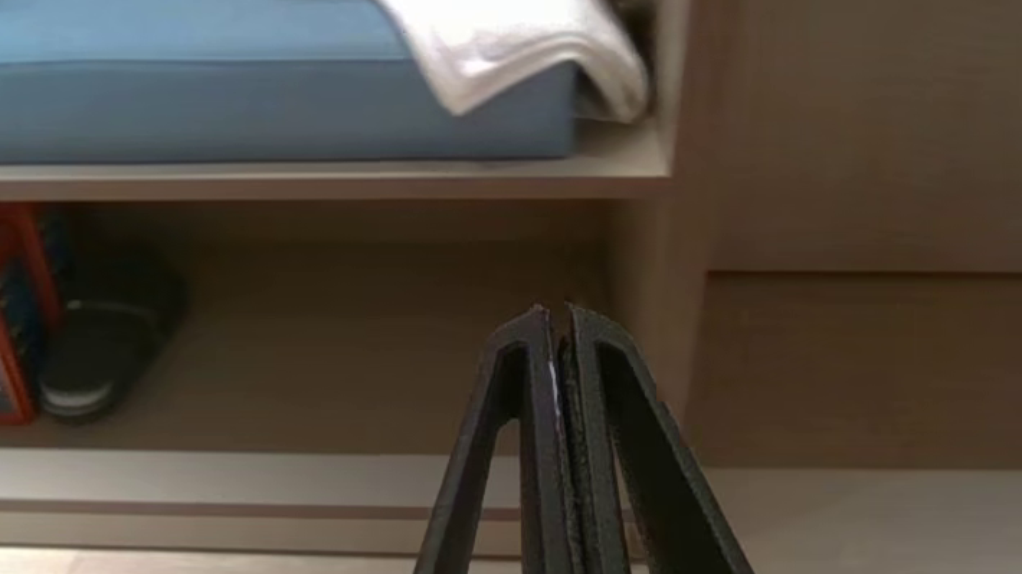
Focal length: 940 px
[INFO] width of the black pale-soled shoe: 10.6 cm
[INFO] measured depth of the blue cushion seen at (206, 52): 67.6 cm
